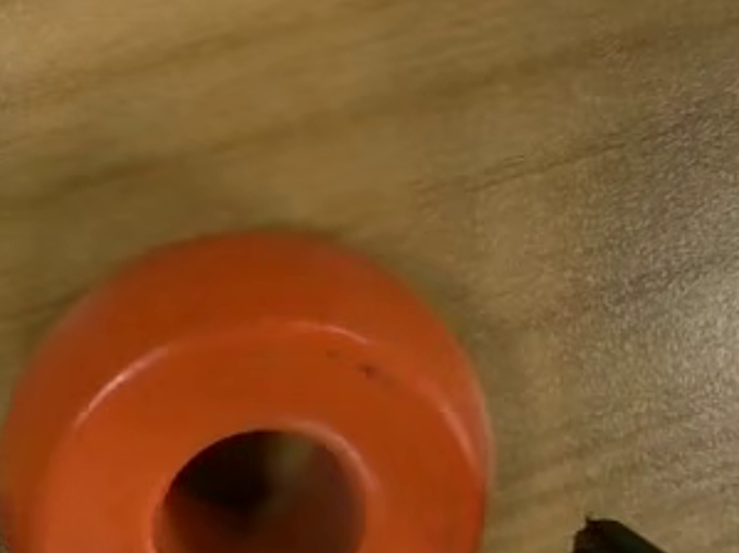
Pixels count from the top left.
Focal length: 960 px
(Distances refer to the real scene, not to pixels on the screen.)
Distance of point column 720, row 65 relative to point column 727, row 208?
1.5 centimetres.
Compute the depth of point column 727, row 208 in camera coordinates.
10.5 centimetres.
Roughly how far is point column 53, row 196 from point column 705, row 277 in the actual scene?
6.8 centimetres.
What's the depth of point column 720, row 65 in this frame?
9.9 centimetres.
